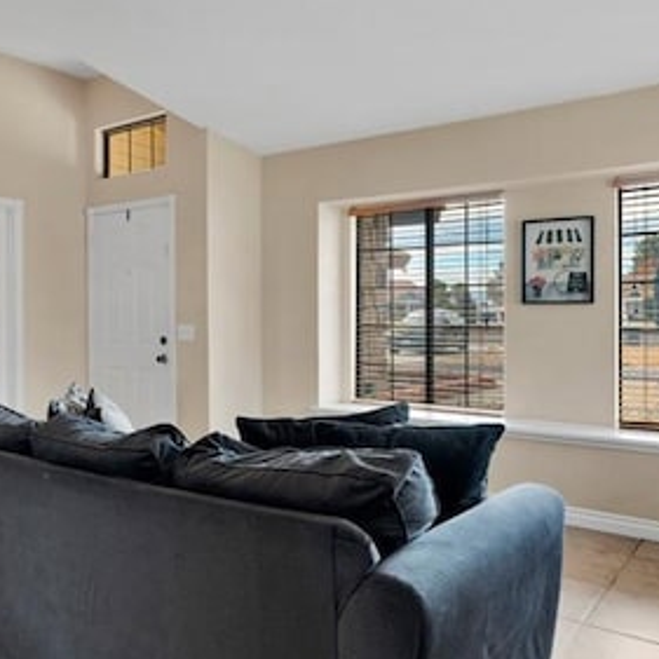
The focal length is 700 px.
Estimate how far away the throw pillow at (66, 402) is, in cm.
257.0
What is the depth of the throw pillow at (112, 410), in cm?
252.9
